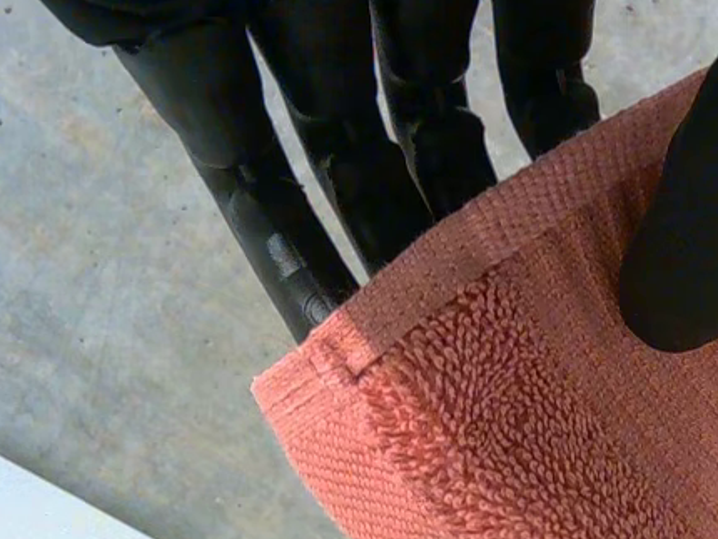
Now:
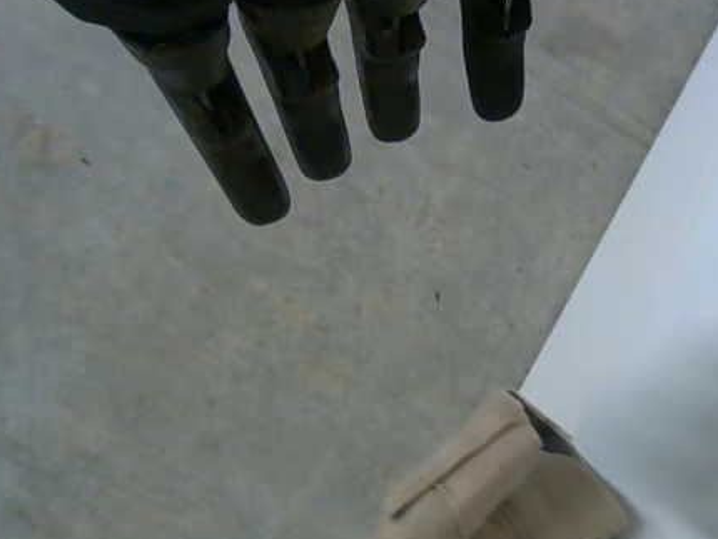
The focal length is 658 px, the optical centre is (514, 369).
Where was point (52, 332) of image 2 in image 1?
[139, 271]
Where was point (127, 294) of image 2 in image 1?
[210, 249]
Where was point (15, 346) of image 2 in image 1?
[104, 277]
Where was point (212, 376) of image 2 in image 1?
[270, 331]
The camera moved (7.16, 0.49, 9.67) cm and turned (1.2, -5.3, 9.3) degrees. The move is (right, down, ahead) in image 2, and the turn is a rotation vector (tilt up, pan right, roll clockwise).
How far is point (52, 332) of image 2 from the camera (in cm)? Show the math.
Match in image 1: (139, 271)
Lens distortion: small
With the camera's turn undone = (139, 271) rotated by (-1.2, 5.3, -9.3) degrees = (207, 343)
Disparity in x = 207 − 52 = 155 px
Pixels from centre = 207 − 514 = -307 px
Depth = (focal length × move right − pixels from centre × move ahead) / disparity = (658 × 7.16 − (-307) × 9.67) / 155 = (4711.28 − (-2968.69)) / 155 = 7679.97 / 155 = 49.5 cm
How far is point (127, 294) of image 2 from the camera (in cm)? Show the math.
Match in image 1: (210, 249)
Lens distortion: small
With the camera's turn undone = (210, 249) rotated by (-1.2, 5.3, -9.3) degrees = (268, 311)
Disparity in x = 268 − 127 = 141 px
Pixels from centre = 268 − 514 = -246 px
Depth = (focal length × move right − pixels from centre × move ahead) / disparity = (658 × 7.16 − (-246) × 9.67) / 141 = (4711.28 − (-2378.82)) / 141 = 7090.1 / 141 = 50.3 cm
